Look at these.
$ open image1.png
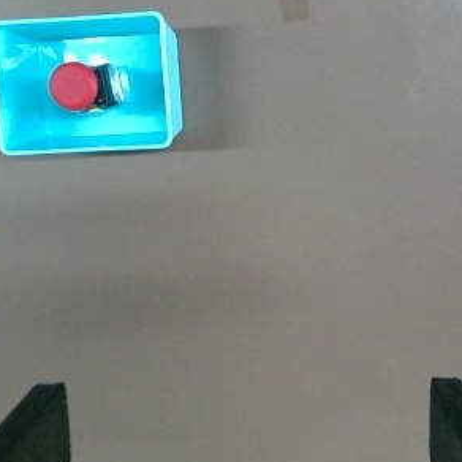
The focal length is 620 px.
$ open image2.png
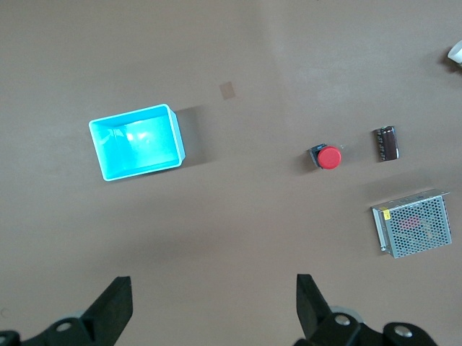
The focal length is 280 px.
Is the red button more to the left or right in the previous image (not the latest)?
Left

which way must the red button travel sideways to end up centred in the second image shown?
Left

